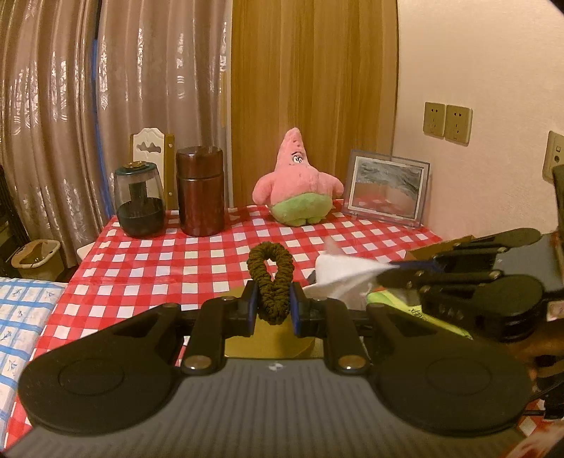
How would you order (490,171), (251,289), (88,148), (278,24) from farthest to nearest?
(88,148) → (278,24) → (490,171) → (251,289)

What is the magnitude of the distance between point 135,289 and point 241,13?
2.267 ft

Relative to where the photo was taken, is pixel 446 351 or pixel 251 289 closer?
pixel 446 351

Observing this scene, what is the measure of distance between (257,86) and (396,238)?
522mm

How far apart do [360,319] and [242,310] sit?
46 millimetres

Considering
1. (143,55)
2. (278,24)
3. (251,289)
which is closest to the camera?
(251,289)

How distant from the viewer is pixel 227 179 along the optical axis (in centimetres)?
74.9

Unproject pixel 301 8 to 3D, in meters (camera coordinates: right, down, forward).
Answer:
(0.071, -0.584, 0.537)

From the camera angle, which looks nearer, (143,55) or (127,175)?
(127,175)

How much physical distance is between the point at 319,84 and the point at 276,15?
0.233 metres

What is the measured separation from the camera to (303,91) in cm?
65.0

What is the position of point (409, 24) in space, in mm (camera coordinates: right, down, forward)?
(407, -601, 547)

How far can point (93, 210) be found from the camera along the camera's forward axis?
4.763 feet

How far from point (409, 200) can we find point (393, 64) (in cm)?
43.6

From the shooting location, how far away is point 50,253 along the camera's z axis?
1295 millimetres

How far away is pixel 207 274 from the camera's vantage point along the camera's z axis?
470mm

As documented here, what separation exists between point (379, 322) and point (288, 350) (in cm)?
11.6

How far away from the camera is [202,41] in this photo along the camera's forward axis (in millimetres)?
1195

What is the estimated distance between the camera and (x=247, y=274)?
1.565 feet

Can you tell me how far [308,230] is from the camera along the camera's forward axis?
2.060 feet

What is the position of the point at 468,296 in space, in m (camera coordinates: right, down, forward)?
(0.119, 0.045, 0.125)

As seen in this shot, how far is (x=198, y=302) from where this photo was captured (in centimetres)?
40.2

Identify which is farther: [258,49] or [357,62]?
[357,62]
